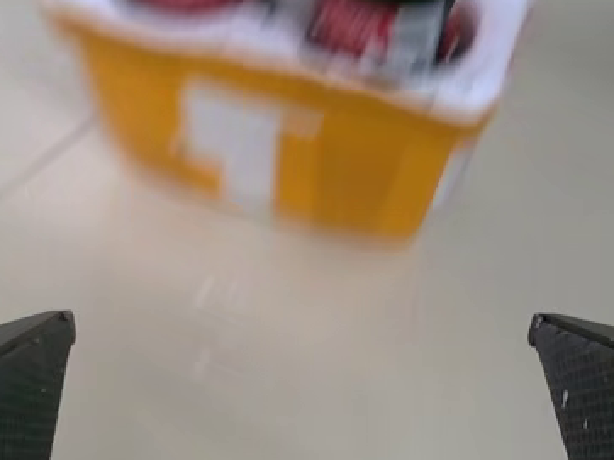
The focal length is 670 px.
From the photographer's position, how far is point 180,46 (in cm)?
24.7

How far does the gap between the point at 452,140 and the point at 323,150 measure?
51 mm

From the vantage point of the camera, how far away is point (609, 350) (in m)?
0.086

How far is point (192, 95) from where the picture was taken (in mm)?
266

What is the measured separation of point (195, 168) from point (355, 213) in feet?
0.249

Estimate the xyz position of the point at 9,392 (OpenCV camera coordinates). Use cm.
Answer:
(-3.4, 1.9, 7.3)

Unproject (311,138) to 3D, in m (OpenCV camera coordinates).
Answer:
(0.001, -0.035, 0.263)

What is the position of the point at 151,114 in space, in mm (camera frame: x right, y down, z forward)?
(-67, -49, 287)

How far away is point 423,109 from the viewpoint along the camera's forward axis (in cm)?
23.2

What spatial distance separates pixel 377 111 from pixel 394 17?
0.100ft

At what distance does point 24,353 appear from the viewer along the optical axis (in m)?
0.079

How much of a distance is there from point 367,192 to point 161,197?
0.103 meters

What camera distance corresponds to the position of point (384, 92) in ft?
0.761

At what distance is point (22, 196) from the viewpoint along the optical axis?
0.319 metres

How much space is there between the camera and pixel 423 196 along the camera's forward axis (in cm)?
27.3

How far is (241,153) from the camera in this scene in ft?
0.941

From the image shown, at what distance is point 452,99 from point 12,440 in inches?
7.43
